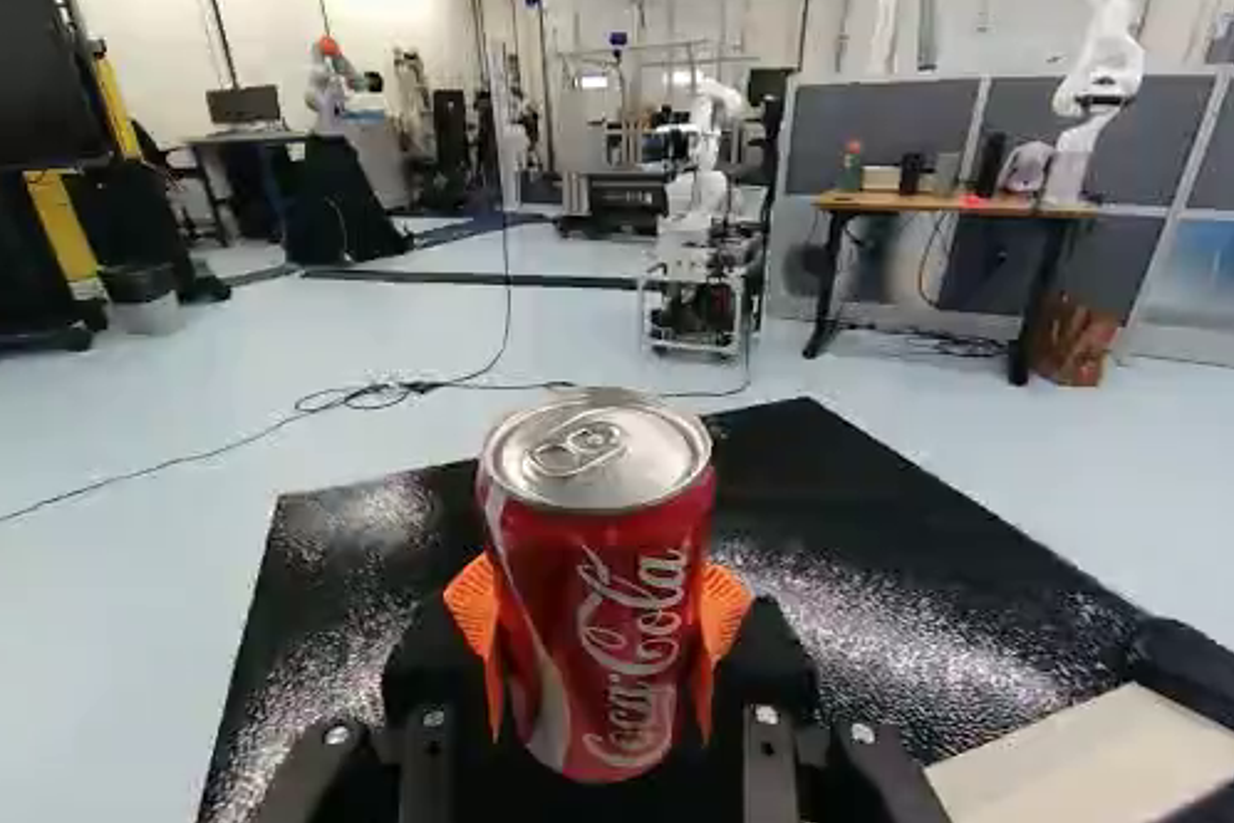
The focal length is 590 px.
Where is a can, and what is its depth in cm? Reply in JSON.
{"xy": [595, 663], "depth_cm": 15.2}
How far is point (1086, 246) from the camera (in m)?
2.73
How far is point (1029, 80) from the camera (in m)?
2.49
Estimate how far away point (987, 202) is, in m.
2.55
